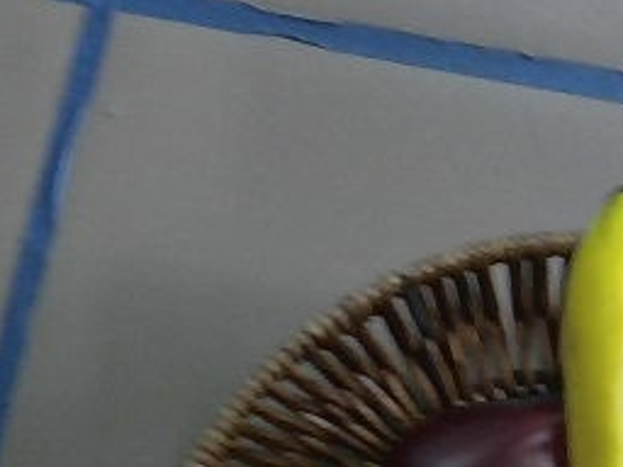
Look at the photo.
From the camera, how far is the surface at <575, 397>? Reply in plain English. The distance from the camera to the surface at <575, 397> comes out to 24.5 cm.
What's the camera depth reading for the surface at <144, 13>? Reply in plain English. The distance from the camera to the surface at <144, 13> comes out to 35.8 cm.
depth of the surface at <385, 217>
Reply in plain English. The estimated depth of the surface at <385, 217> from the camera is 34.0 cm.
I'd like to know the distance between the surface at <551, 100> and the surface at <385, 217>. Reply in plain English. The straight-line distance between the surface at <551, 100> and the surface at <385, 217> is 6.1 cm.
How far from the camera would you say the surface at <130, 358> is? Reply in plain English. From the lens, the surface at <130, 358> is about 33.8 cm away.
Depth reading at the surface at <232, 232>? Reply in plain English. The distance from the camera to the surface at <232, 232> is 34.3 cm.
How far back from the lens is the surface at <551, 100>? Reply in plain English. The camera is separated from the surface at <551, 100> by 34.3 cm.
